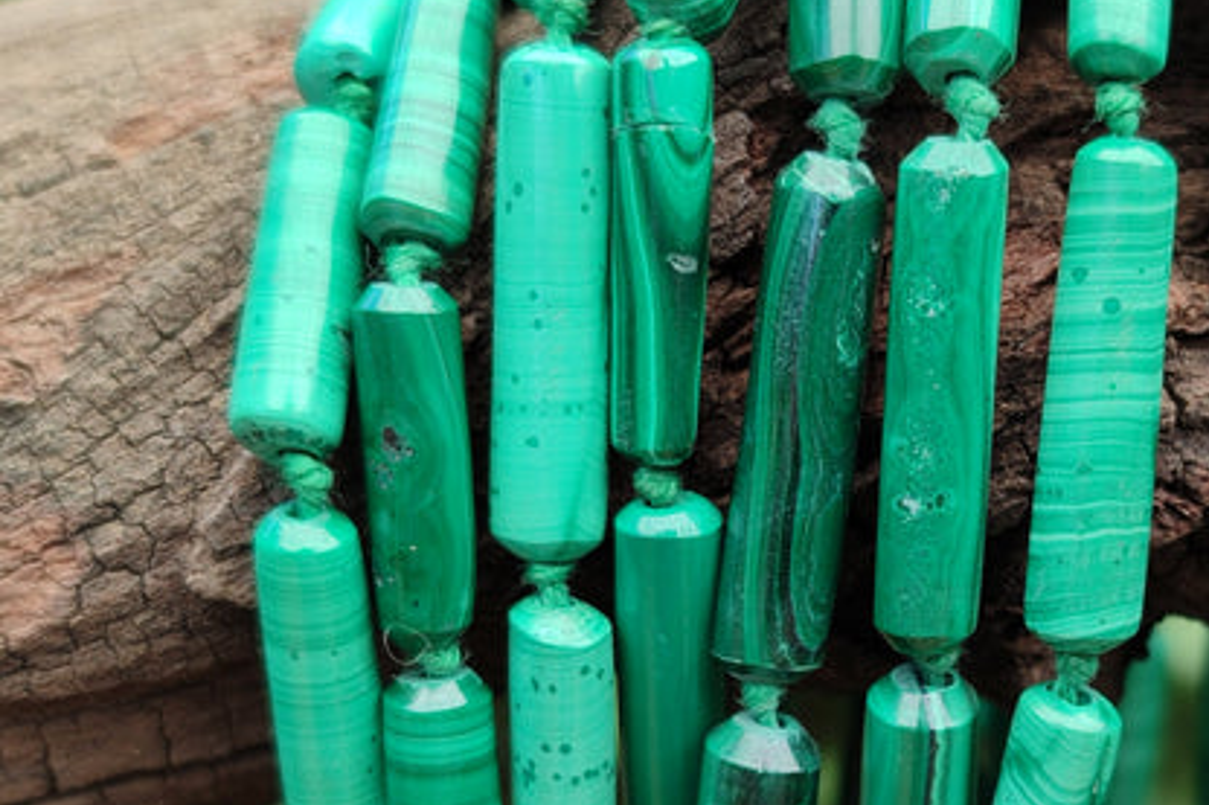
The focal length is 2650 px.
- the teal colored bead at 797,419 width: 0.7 centimeters.
- the teal colored bead at 797,419 / the speckled green bead at 1100,399 distance: 1.8 centimeters.
- the speckled green bead at 1100,399 width: 0.7 centimeters.
- approx. length of the speckled green bead at 1100,399: 3.1 centimeters.
